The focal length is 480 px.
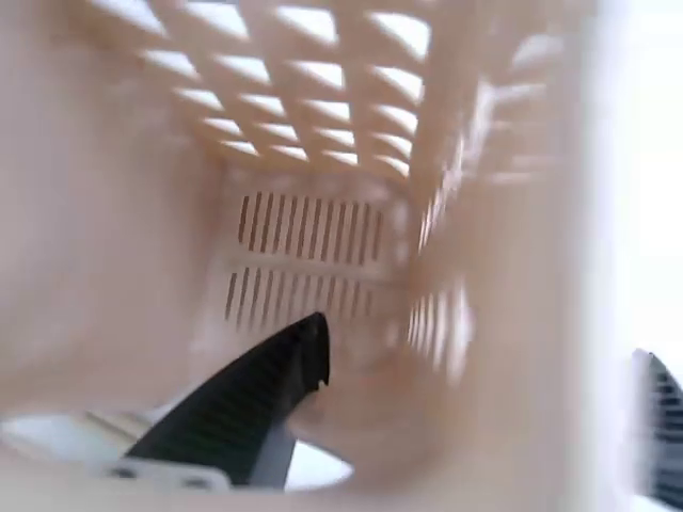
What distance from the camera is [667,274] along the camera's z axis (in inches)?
7.19

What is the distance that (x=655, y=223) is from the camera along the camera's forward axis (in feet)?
0.598

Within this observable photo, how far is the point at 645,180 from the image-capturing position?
182 mm
